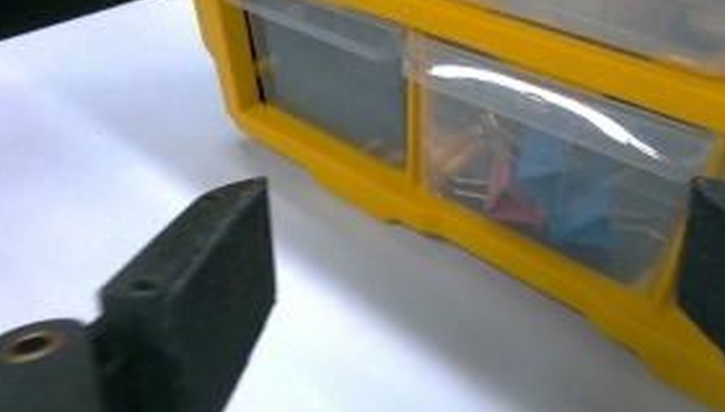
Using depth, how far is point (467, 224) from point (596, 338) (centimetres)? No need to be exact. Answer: 7 centimetres
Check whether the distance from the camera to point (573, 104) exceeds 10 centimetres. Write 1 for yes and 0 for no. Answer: 1
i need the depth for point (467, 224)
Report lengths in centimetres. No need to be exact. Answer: 25 centimetres
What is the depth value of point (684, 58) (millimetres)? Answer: 156 millimetres
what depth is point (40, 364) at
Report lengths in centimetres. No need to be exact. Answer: 6 centimetres
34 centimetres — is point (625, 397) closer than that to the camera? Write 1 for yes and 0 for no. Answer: 1
